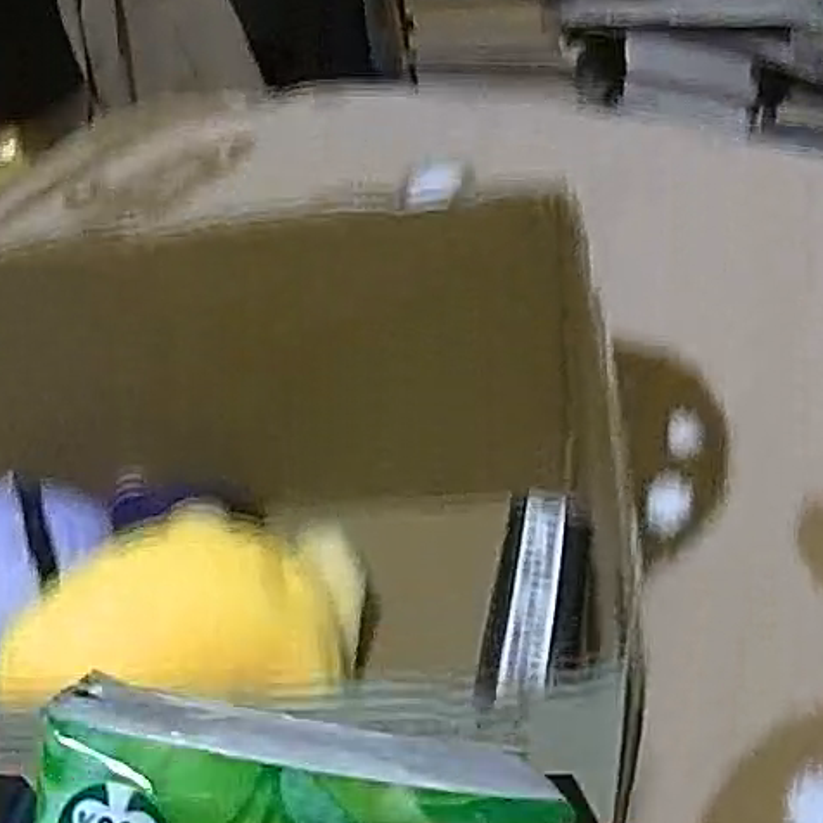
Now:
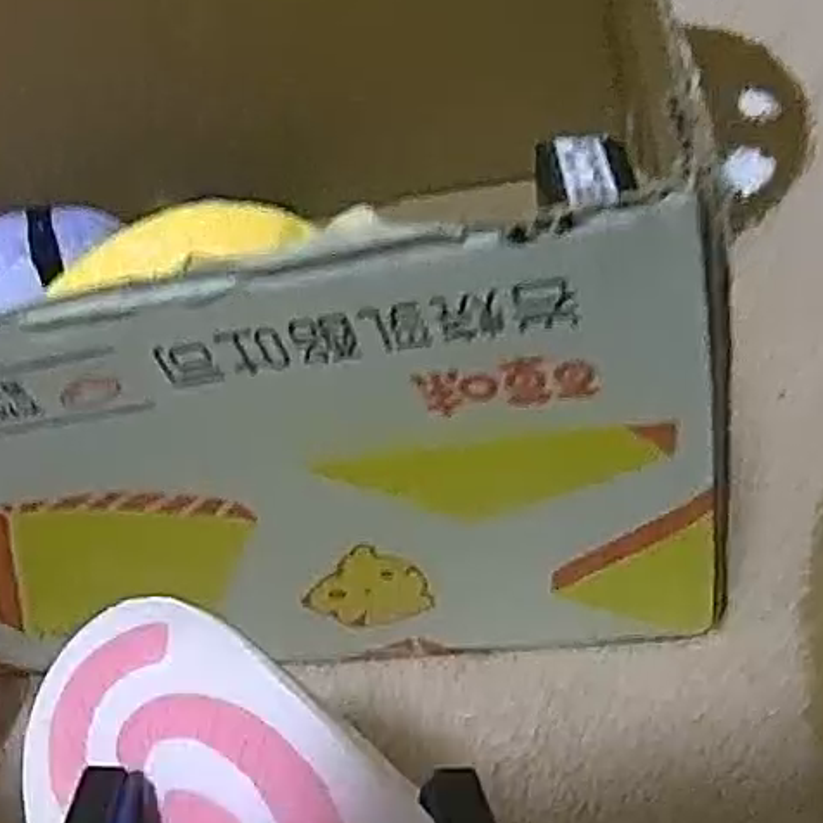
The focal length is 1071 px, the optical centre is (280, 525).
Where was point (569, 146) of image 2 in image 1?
[533, 511]
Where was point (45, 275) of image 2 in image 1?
[42, 581]
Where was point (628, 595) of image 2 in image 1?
out of view
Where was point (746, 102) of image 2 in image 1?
[673, 432]
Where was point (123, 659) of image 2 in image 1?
out of view
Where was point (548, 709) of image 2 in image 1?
out of view
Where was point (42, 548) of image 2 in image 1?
out of view
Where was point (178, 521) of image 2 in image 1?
out of view
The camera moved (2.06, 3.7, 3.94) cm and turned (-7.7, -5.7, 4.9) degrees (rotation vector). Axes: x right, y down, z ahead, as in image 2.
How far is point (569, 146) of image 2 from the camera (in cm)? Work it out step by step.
Match in image 1: (533, 511)
Lens distortion: too large to triangulate
Estimated depth ≈ 20.7 cm
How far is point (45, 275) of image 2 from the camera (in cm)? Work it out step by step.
Match in image 1: (42, 581)
Lens distortion: too large to triangulate
Estimated depth ≈ 25.0 cm
